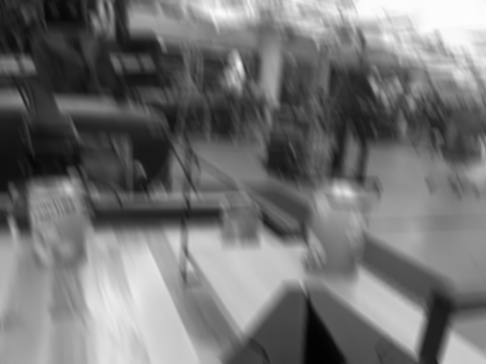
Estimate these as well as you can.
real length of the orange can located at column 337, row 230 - 10.5 centimeters.
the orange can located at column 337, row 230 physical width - 6.3 centimeters.
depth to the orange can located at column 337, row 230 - 47.9 centimeters.
